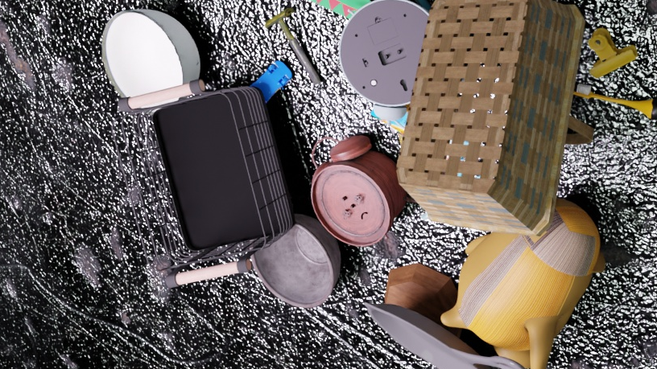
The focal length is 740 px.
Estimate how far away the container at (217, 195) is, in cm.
95.5
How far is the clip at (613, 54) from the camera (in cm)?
79.6
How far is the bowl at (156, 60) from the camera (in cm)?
106.4
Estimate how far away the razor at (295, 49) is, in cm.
97.9
